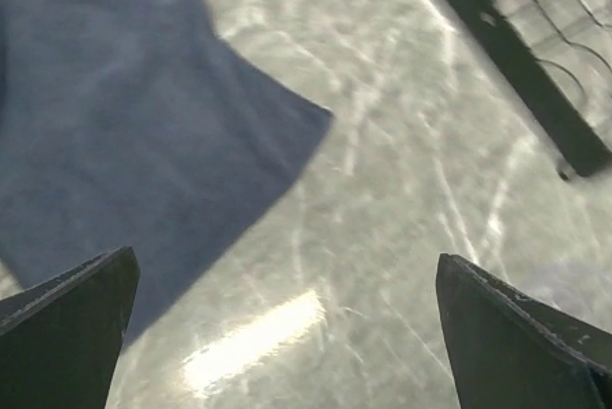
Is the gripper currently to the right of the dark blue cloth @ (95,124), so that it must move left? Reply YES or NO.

YES

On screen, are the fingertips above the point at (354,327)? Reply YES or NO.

YES

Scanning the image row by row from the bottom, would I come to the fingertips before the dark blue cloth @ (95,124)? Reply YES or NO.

YES

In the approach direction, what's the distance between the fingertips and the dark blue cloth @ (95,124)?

0.27 meters

